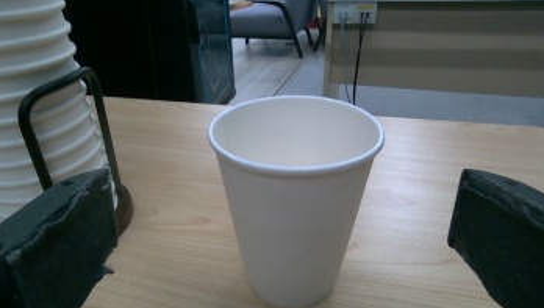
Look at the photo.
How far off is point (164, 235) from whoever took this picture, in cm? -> 26.3 centimetres, roughly.
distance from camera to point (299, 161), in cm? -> 22.4 centimetres.
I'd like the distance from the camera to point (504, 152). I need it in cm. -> The depth is 36.9 centimetres.
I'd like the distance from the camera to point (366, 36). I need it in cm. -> About 146.1 centimetres.
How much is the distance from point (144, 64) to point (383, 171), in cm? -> Straight line: 133.9 centimetres.
